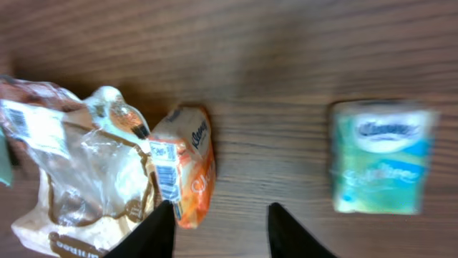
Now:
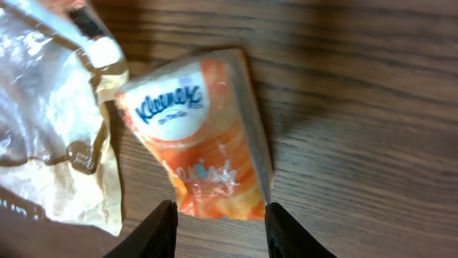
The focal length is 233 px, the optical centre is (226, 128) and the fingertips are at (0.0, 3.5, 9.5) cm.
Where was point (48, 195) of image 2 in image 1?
[111, 241]
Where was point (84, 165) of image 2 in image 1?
[136, 215]
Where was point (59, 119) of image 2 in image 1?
[121, 187]
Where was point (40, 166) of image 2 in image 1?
[110, 220]
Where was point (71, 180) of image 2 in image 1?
[128, 228]
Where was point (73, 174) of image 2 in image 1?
[129, 224]
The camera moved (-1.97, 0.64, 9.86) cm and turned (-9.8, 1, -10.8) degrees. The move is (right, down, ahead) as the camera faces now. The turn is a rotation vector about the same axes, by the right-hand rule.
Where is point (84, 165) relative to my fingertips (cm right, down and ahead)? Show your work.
In image 1: (136, 215)
Lens distortion: small
Corrected for the turn = (136, 215) rotated by (9.8, -1, 10.8) degrees = (125, 155)
Parallax in x = 125 - 84 = 41 px
Pixels from centre = 125 - 226 = -101 px
Depth = (focal length * move right - pixels from centre * move ahead) / parallax = (233 * (-1.97) - (-101) * 9.86) / 41 = (-459.01 - (-995.86)) / 41 = 536.85 / 41 = 13.1 cm
Right of the camera = (x - centre x) * depth / focal length = (84 - 226) * 13.1 / 233 = -8.0 cm
Down from the camera = (y - centre y) * depth / focal length = (165 - 128) * 13.1 / 233 = 2.1 cm
Offset = (right, down, depth) - fingertips = (-8.0, 2.1, 13.1) - (0.0, 3.5, 9.5) = (-8.0, -1.4, 3.6) cm
Is that point where the fingertips would close? no
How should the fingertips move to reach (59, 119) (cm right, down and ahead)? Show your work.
In image 1: (121, 187)
Lens distortion: small
Corrected for the turn = (121, 187) rotated by (9.8, -1, 10.8) degrees = (113, 126)
Parallax in x = 113 - 59 = 54 px
Pixels from centre = 113 - 226 = -113 px
Depth = (focal length * move right - pixels from centre * move ahead) / parallax = (233 * (-1.97) - (-113) * 9.86) / 54 = (-459.01 - (-1114.18)) / 54 = 655.17 / 54 = 12.1 cm
Right of the camera = (x - centre x) * depth / focal length = (59 - 226) * 12.1 / 233 = -8.7 cm
Down from the camera = (y - centre y) * depth / focal length = (119 - 128) * 12.1 / 233 = -0.5 cm
Offset = (right, down, depth) - fingertips = (-8.7, -0.5, 12.1) - (0.0, 3.5, 9.5) = (-8.7, -4.0, 2.6) cm
Is that point where the fingertips would close? no
